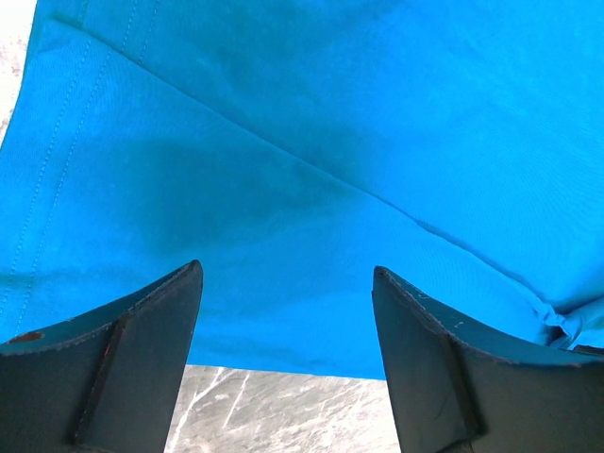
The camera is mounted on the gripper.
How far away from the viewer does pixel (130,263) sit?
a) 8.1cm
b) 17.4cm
b
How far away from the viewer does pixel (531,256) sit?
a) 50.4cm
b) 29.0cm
b
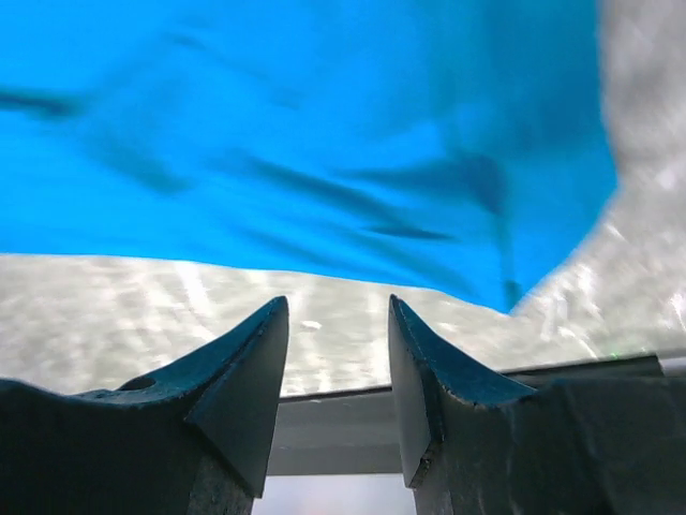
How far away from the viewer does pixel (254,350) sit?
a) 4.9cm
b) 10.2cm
b
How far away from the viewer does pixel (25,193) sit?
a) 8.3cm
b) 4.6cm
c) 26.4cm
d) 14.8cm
c
